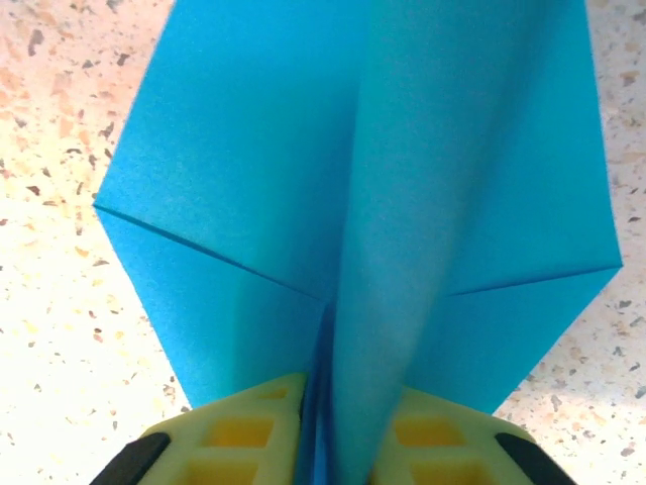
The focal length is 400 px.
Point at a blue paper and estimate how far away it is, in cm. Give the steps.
Position in the image: (265, 118)
Endpoints: (112, 242), (616, 242)
Apparent span = 616 - 112 = 504 px
True span ≈ 10.3 cm
Depth = focal length * true span / apparent span = 400 * 10.3 / 504 = 8.2 cm
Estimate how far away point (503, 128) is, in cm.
7.5
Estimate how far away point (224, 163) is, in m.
0.078
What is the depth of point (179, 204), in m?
0.079
